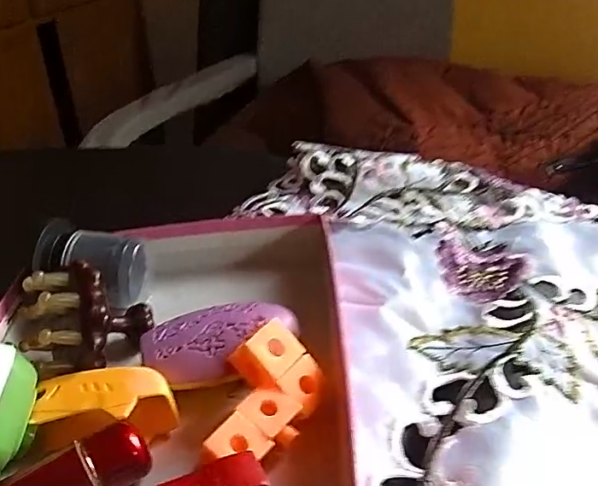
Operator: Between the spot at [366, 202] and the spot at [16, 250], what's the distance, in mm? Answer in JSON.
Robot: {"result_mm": 279}
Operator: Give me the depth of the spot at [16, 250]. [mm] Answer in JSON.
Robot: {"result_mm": 386}
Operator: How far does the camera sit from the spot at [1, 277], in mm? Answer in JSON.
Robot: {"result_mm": 352}
